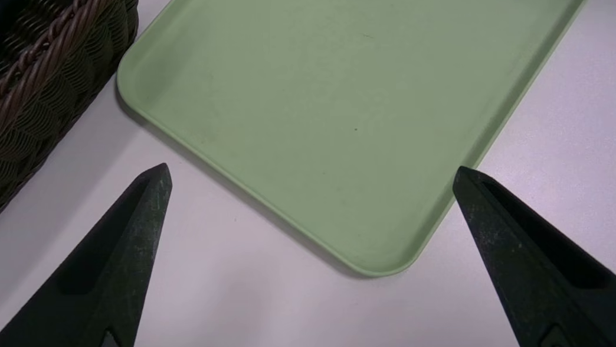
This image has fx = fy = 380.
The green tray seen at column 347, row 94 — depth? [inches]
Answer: 11.9 in
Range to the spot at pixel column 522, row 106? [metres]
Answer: 0.305 m
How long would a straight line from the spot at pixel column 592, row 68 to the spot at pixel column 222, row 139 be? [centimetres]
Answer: 29.3 cm
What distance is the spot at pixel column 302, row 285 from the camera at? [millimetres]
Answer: 271 mm
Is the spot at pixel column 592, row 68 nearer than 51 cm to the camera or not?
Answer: yes
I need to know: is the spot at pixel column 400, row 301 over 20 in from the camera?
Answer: no
